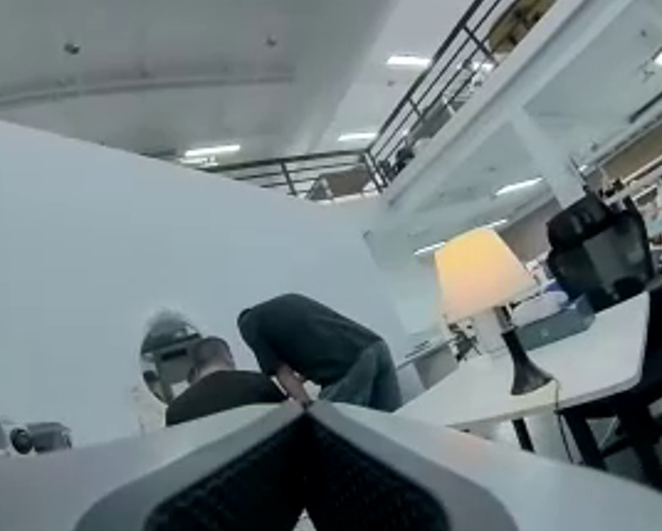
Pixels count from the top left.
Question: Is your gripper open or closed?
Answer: Closed, with the tips together

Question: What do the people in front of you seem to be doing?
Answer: Bending or crouching over something low

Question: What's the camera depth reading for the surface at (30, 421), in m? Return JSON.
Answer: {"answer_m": 1.68}

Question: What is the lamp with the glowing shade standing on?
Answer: The lamp is standing on the white desk.

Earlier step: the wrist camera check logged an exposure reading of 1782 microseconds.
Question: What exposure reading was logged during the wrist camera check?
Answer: 1782 microseconds

